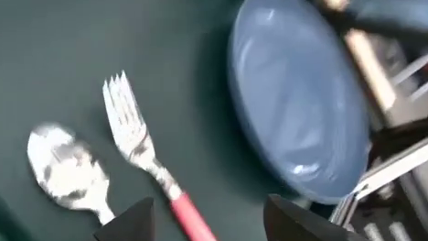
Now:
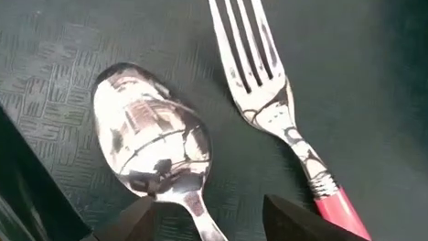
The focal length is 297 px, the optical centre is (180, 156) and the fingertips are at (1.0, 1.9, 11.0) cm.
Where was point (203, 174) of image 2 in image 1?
[104, 191]
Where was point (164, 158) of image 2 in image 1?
[80, 179]
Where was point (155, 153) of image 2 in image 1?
[75, 176]
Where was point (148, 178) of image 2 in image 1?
[70, 193]
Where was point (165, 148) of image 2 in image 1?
[80, 173]
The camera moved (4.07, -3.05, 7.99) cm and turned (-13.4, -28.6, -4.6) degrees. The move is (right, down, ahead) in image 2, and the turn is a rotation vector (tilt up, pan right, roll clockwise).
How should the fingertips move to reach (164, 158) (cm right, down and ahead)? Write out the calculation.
In image 1: (80, 179)
Lens distortion: small
Without the rotation = (80, 179) rotated by (13.4, 28.6, 4.6) degrees = (234, 106)
Shift in x = 234 - 164 = 70 px
Pixels from centre = 234 - 180 = 54 px
Depth = (focal length × move right - pixels from centre × move ahead) / shift = (297 × 4.07 - 54 × 7.99) / 70 = (1208.79 - 431.46) / 70 = 777.33 / 70 = 11.1 cm
Right of the camera = (x - centre x) × depth / focal length = (164 - 180) × 11.1 / 297 = -0.6 cm
Down from the camera = (y - centre y) × depth / focal length = (158 - 156) × 11.1 / 297 = 0.1 cm
Offset = (right, down, depth) - fingertips = (-0.6, 0.1, 11.1) - (1.0, 1.9, 11.0) = (-1.6, -1.8, 0.1) cm
Between the fingers? maybe
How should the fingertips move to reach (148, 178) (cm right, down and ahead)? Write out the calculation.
In image 1: (70, 193)
Lens distortion: small
Without the rotation = (70, 193) rotated by (13.4, 28.6, 4.6) degrees = (224, 119)
Shift in x = 224 - 148 = 76 px
Pixels from centre = 224 - 180 = 44 px
Depth = (focal length × move right - pixels from centre × move ahead) / shift = (297 × 4.07 - 44 × 7.99) / 76 = (1208.79 - 351.56) / 76 = 857.23 / 76 = 11.3 cm
Right of the camera = (x - centre x) × depth / focal length = (148 - 180) × 11.3 / 297 = -1.2 cm
Down from the camera = (y - centre y) × depth / focal length = (178 - 156) × 11.3 / 297 = 0.8 cm
Offset = (right, down, depth) - fingertips = (-1.2, 0.8, 11.3) - (1.0, 1.9, 11.0) = (-2.2, -1.1, 0.3) cm
Between the fingers? maybe
